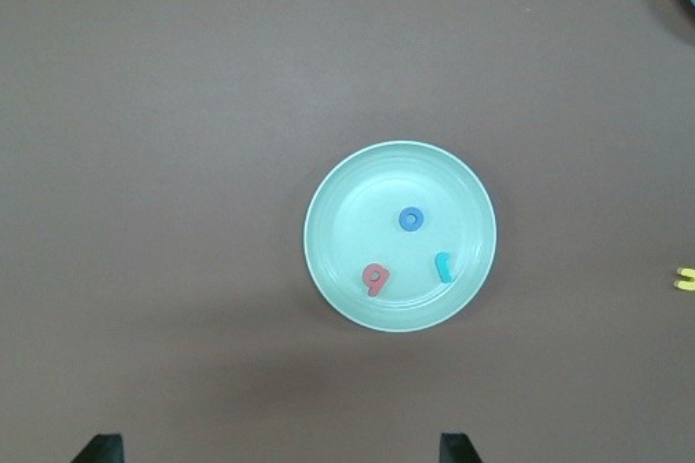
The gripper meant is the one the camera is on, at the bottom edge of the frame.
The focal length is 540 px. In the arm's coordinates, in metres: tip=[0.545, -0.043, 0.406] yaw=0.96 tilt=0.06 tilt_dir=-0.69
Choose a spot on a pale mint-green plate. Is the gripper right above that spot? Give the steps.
Pale mint-green plate: pixel (355, 230)
Spot straight below the gripper: (309, 248)
Offset right in the image ≈ 0.048 m
Offset up in the image ≈ 0.014 m
Image right, in the arm's axes = (cos(yaw), sin(yaw)) = (cos(0.96), sin(0.96)) = (0.574, 0.819)
Image up, in the arm's axes = (-sin(yaw), cos(yaw)) = (-0.819, 0.574)
Move = offset right × image right + offset up × image up = 0.048 × (0.574, 0.819) + 0.014 × (-0.819, 0.574) = (0.016, 0.047) m
Target = tip + move = (0.545, -0.043) + (0.016, 0.047) = (0.561, 0.004) m
Distance to move = √(0.016² + 0.047²) = 0.050 m
Lined up (within 0.02 m)? 0.050 ≥ 0.02, so no
